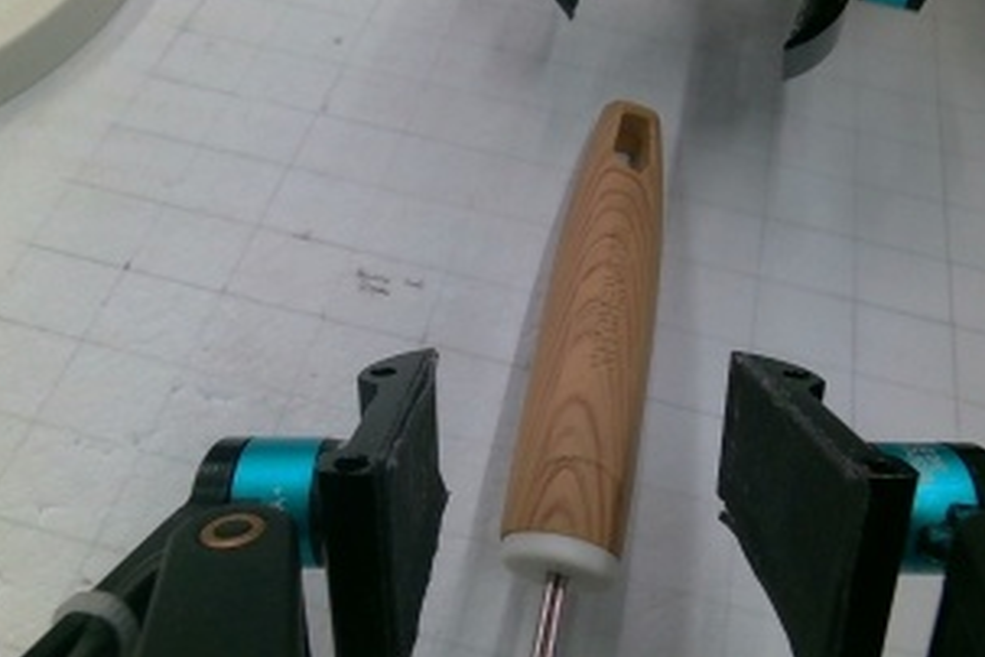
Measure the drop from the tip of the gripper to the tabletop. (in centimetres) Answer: 3.4
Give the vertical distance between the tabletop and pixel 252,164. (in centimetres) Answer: 0.0
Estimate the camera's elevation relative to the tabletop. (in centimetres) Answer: 13.8
